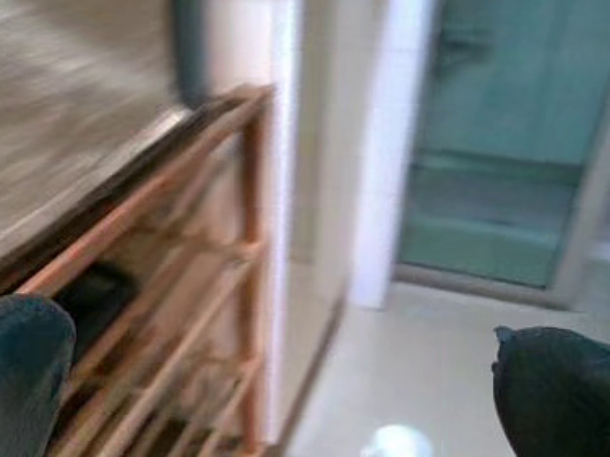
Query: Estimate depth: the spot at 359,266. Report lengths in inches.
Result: 49.0 in
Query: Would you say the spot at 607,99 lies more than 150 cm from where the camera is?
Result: No
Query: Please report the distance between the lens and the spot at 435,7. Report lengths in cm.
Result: 106.8 cm
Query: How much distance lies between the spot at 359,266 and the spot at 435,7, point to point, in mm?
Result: 461 mm
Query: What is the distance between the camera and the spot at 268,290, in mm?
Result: 811 mm
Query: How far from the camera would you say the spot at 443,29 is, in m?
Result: 1.206 m
